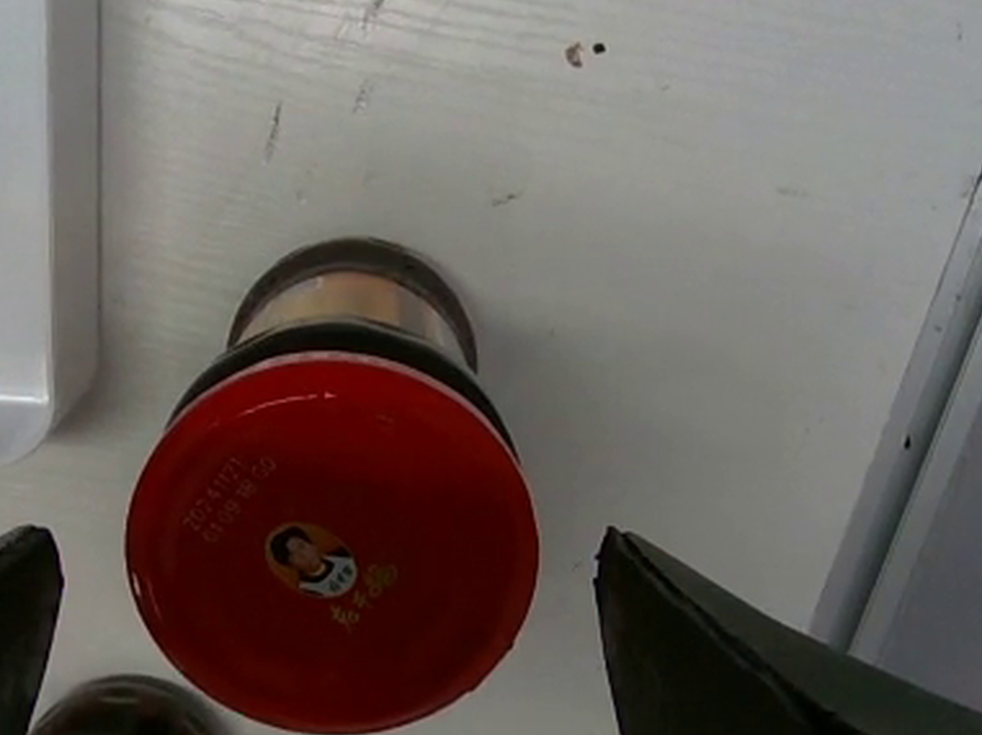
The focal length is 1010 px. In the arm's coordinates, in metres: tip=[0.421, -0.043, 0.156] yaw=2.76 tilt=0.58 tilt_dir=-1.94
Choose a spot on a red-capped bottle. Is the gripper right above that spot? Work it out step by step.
Red-capped bottle: at (331, 578)
Where the gripper would land: (329, 529)
Error right in the image ≈ 0.000 m
Error up in the image ≈ -0.009 m
Image right, in the arm's axes = (cos(yaw), sin(yaw)) = (cos(2.76), sin(2.76)) = (-0.928, 0.372)
Image up, in the arm's axes = (-sin(yaw), cos(yaw)) = (-0.372, -0.928)
Move = error right × image right + error up × image up = 0.000 × (-0.928, 0.372) + (-0.009) × (-0.372, -0.928) = (0.003, 0.008) m
New position = tip + move = (0.421, -0.043) + (0.003, 0.008) = (0.424, -0.035) m
Length of the move = √(0.003² + 0.008²) = 0.009 m
Lined up (within 0.02 m)? 0.009 < 0.02, so yes
